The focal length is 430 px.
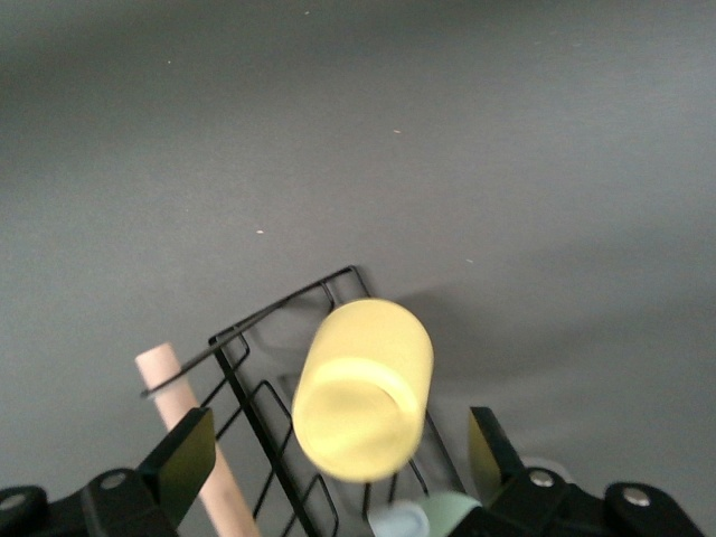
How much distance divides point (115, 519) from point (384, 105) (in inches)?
11.77

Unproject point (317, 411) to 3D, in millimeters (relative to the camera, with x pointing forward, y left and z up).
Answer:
(187, 19, -61)

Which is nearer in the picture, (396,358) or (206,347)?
(396,358)

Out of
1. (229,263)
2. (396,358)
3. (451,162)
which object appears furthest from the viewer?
(229,263)

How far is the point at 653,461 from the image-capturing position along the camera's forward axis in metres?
0.329

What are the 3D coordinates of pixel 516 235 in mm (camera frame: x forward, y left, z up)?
(322, -116, 26)

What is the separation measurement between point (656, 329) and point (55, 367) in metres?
0.481

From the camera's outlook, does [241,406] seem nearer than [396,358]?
No

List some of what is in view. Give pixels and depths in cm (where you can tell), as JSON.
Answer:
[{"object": "yellow cup", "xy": [365, 385], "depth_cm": 18.4}, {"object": "pale green cup", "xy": [451, 517]}]

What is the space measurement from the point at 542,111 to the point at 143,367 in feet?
0.989

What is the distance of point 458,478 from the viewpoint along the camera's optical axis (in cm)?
34.2

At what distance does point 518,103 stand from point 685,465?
302 mm

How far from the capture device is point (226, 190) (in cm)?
33.7

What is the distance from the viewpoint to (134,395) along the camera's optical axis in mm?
359

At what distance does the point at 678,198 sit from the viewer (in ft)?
1.016

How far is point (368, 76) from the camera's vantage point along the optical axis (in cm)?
32.0

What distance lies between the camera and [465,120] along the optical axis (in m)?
0.317

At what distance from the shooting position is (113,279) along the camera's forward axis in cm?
35.1
